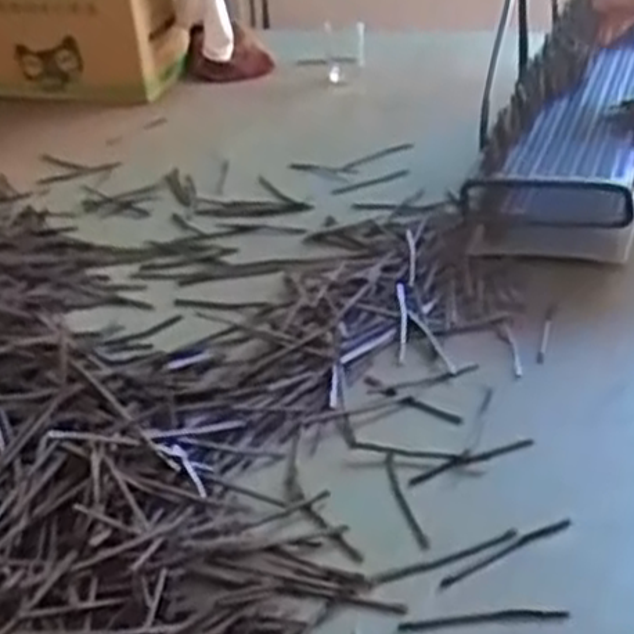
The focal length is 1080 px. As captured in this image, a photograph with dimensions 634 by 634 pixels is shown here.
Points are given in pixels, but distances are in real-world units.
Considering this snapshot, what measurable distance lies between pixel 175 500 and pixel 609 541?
11.07 inches

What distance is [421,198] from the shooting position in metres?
1.16

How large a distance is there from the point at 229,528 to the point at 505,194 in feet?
1.43

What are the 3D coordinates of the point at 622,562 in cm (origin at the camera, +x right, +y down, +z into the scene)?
(18.4, 14.8, 65.3)

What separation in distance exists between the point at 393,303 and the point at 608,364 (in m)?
0.19

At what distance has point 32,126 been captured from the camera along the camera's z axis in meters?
1.51

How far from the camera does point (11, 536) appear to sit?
676 mm

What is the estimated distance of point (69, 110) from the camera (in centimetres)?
151.2

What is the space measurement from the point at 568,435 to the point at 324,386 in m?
0.19

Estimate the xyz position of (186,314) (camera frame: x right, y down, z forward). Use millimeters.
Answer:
(-117, -2, 966)

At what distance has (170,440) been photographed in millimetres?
752

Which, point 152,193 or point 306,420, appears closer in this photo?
point 306,420

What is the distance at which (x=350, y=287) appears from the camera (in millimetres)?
960

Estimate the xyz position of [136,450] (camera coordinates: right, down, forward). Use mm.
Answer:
(-121, 89, 728)

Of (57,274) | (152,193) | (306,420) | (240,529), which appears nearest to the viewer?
(240,529)

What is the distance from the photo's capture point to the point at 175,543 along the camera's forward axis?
0.68 m

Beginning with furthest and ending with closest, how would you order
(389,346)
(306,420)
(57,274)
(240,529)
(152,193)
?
(152,193)
(57,274)
(389,346)
(306,420)
(240,529)

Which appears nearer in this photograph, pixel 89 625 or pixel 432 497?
pixel 89 625

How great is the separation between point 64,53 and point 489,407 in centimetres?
96.0

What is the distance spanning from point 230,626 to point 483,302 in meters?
0.41

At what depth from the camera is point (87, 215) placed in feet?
3.85

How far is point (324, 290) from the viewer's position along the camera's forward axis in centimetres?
97.1

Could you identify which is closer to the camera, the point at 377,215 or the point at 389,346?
the point at 389,346
